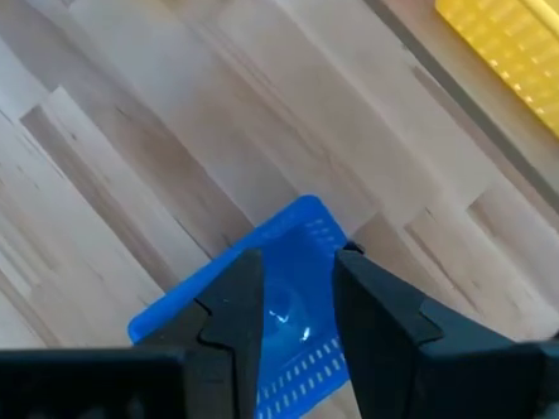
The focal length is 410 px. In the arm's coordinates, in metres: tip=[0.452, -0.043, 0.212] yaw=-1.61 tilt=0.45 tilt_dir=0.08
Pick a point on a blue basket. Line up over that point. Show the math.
Blue basket: pixel (299, 237)
Spot straight below the gripper: (287, 243)
Gap right in the picture ≈ 0.010 m
Gap up in the picture ≈ 0.003 m
Picture right, in the arm's axes = (cos(yaw), sin(yaw)) = (cos(-1.61), sin(-1.61)) = (-0.039, -0.999)
Picture up, in the arm's axes = (-sin(yaw), cos(yaw)) = (0.999, -0.039)
Move = gap right × picture right + gap up × picture up = 0.010 × (-0.039, -0.999) + 0.003 × (0.999, -0.039) = (0.003, -0.010) m
Goal = tip + move = (0.452, -0.043) + (0.003, -0.010) = (0.455, -0.053) m
Distance to move = √(0.003² + (-0.010)²) = 0.010 m
Already lined up (within 0.02 m)? 0.010 < 0.02, so yes
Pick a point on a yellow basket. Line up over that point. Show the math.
Yellow basket: pixel (515, 15)
Spot straight below the gripper: (287, 243)
Gap right in the picture ≈ 0.077 m
Gap up in the picture ≈ 0.083 m
Picture right, in the arm's axes = (cos(yaw), sin(yaw)) = (cos(-1.61), sin(-1.61)) = (-0.039, -0.999)
Picture up, in the arm's axes = (-sin(yaw), cos(yaw)) = (0.999, -0.039)
Move = gap right × picture right + gap up × picture up = 0.077 × (-0.039, -0.999) + 0.083 × (0.999, -0.039) = (0.080, -0.080) m
Goal = tip + move = (0.452, -0.043) + (0.080, -0.080) = (0.532, -0.123) m
Distance to move = √(0.080² + (-0.080)²) = 0.113 m
Already lined up (within 0.02 m)? 0.113 ≥ 0.02, so no
